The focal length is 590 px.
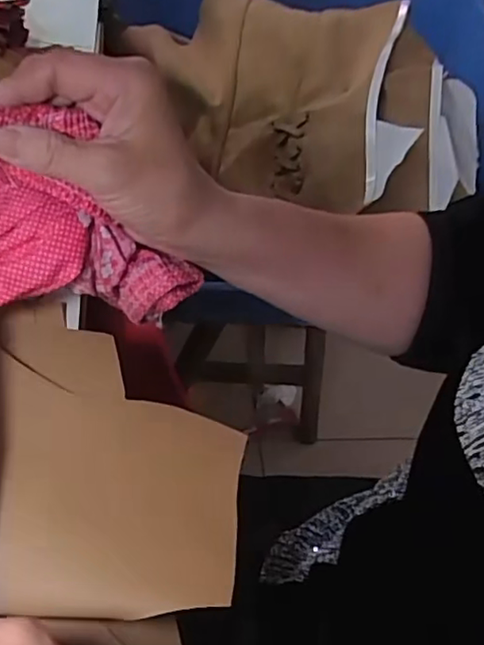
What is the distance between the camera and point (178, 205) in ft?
0.936

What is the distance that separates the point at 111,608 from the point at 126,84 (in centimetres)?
23.7

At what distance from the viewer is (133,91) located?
269mm

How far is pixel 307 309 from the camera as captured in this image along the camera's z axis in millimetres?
365

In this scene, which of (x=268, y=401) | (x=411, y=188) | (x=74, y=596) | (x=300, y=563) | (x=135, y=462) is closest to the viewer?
(x=74, y=596)

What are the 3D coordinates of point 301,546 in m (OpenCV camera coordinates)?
(0.036, 0.151, 0.397)

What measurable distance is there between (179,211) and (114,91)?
6.0cm

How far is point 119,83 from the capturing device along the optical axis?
0.269 metres

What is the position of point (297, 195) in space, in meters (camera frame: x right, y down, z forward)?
(0.044, -0.116, 0.591)

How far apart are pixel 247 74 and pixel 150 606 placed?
0.515 m

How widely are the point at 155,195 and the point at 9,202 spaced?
0.087m

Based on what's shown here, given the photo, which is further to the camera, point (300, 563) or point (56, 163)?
point (300, 563)

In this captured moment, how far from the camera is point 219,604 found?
10.21 inches

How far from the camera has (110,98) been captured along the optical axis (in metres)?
0.270

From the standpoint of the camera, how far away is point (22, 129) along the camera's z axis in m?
0.263

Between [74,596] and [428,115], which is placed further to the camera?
[428,115]

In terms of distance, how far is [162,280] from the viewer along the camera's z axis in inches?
12.78

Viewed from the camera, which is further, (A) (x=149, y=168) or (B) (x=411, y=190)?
(B) (x=411, y=190)

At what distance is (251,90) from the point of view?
60.8 centimetres

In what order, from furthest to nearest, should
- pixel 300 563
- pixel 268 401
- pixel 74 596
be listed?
1. pixel 268 401
2. pixel 300 563
3. pixel 74 596

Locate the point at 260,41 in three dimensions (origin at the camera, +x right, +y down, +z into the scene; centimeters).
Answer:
(0.9, -27.4, 62.8)

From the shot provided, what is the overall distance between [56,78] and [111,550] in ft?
0.749
